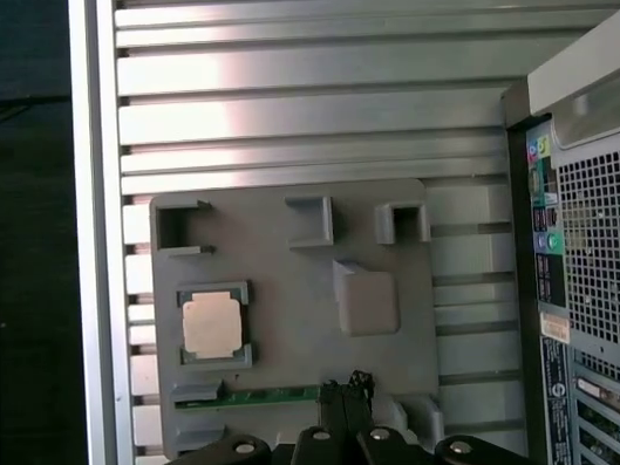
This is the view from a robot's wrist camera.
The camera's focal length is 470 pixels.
depth from camera for the point at x=22, y=438
Round it.

120 cm

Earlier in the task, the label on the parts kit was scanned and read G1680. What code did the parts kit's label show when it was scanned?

G1680

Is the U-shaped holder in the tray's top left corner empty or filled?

The holder in the top left corner is empty.

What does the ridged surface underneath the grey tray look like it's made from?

Metal, probably aluminium

Is it the point at x=13, y=397 or the point at x=352, y=225 that's closer to the camera?

the point at x=352, y=225

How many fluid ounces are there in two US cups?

16 fluid ounces

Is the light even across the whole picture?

No, there are bright reflections near the top while the left edge is very dark.

Need depth of the cpu at x=212, y=323 from the camera. Round it.

35 cm

Estimate depth: the grey holder tray at x=292, y=285. Round it.

37 cm

